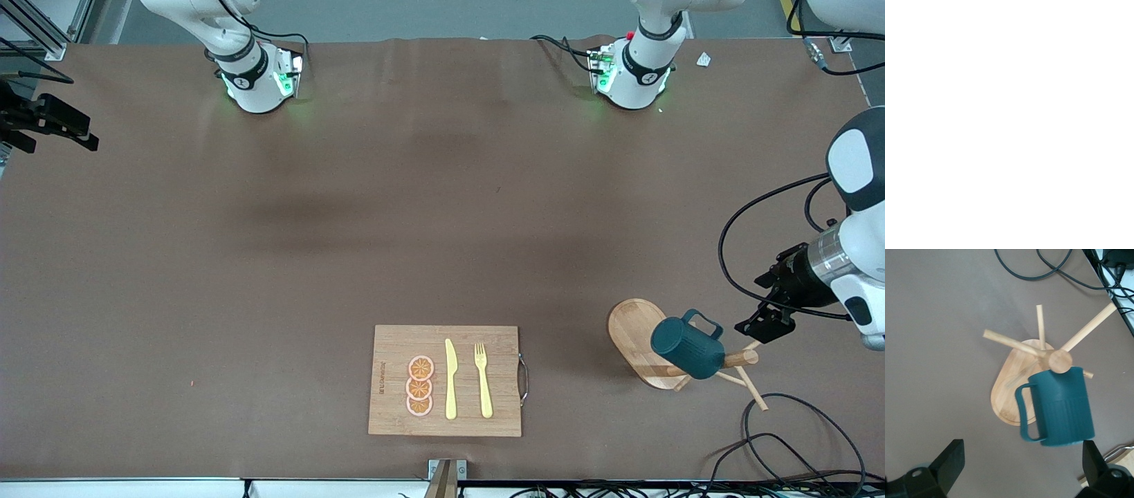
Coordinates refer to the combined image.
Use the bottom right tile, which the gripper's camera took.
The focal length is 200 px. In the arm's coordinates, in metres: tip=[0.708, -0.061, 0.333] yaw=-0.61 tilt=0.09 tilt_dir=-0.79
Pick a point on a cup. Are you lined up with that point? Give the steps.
Cup: at (1063, 407)
Where the gripper would land: (1021, 416)
Offset right in the picture ≈ 0.053 m
Offset up in the picture ≈ 0.011 m
Picture right, in the arm's axes = (cos(yaw), sin(yaw)) = (cos(-0.61), sin(-0.61)) = (0.820, -0.573)
Picture up, in the arm's axes = (-sin(yaw), cos(yaw)) = (0.573, 0.820)
Move = offset right × picture right + offset up × picture up = 0.053 × (0.820, -0.573) + 0.011 × (0.573, 0.820) = (0.050, -0.021) m
Goal = tip + move = (0.708, -0.061) + (0.050, -0.021) = (0.758, -0.082) m
Distance to move = √(0.050² + (-0.021)²) = 0.054 m
Lined up (within 0.02 m)? 0.054 ≥ 0.02, so no
